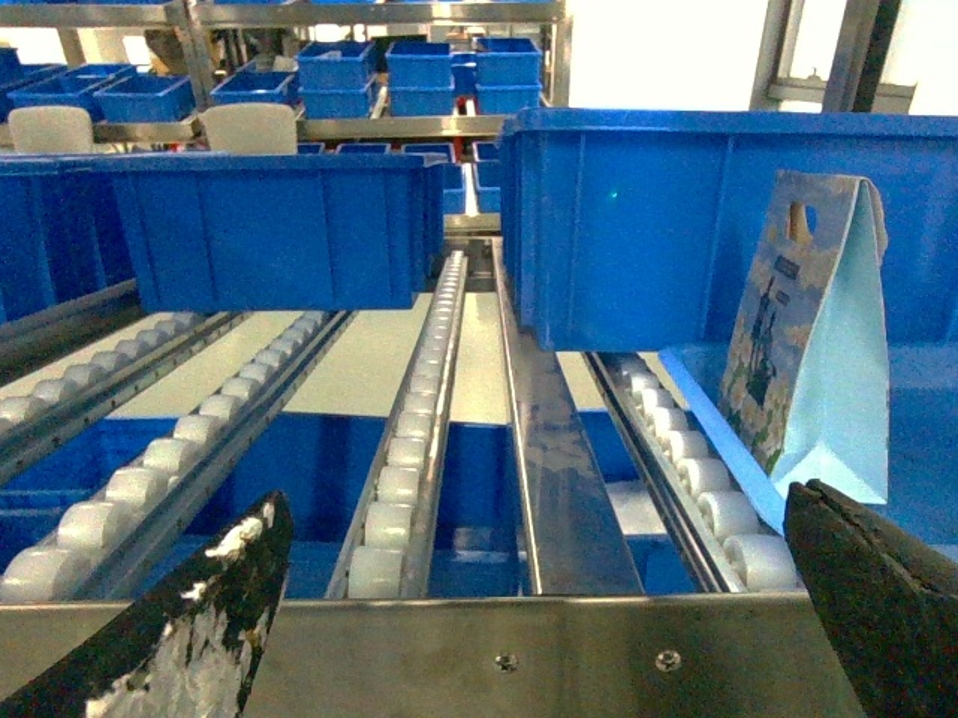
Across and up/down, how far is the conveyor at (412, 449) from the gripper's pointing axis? Left: 5.6 cm, down: 15.6 cm
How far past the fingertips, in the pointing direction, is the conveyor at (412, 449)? 21.9 cm
